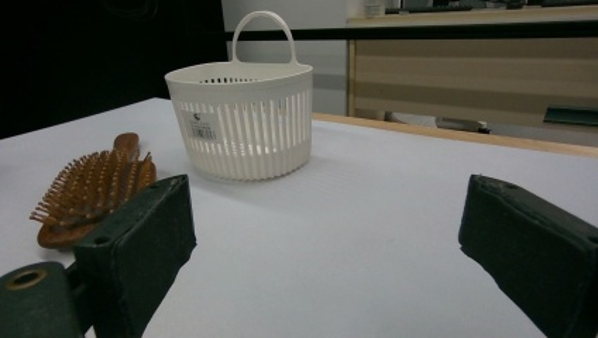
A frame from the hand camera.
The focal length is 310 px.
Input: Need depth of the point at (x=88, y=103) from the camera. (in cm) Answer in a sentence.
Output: The distance from the camera to the point at (x=88, y=103) is 132.3 cm.
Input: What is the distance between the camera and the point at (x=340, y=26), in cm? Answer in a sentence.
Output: The camera is separated from the point at (x=340, y=26) by 137.8 cm.
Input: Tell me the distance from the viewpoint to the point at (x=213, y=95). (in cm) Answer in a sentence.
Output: The point at (x=213, y=95) sits 26.6 cm from the camera.
